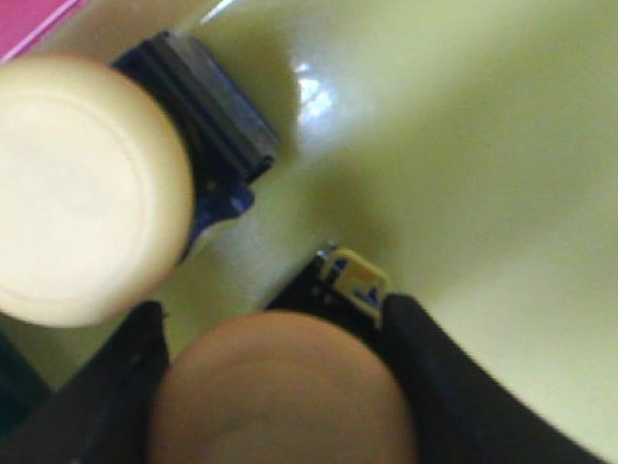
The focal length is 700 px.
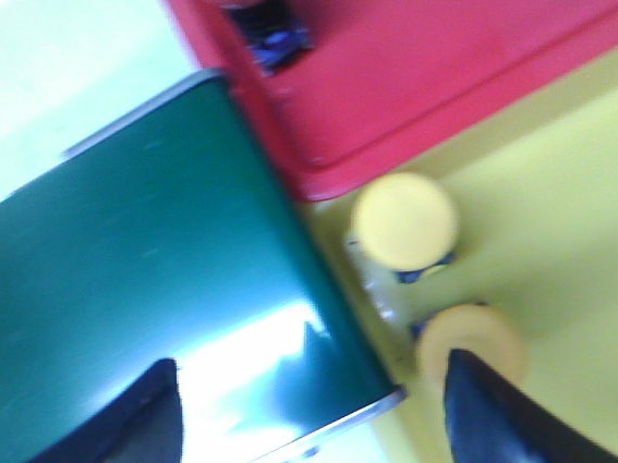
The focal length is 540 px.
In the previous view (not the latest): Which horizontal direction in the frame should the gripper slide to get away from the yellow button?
right

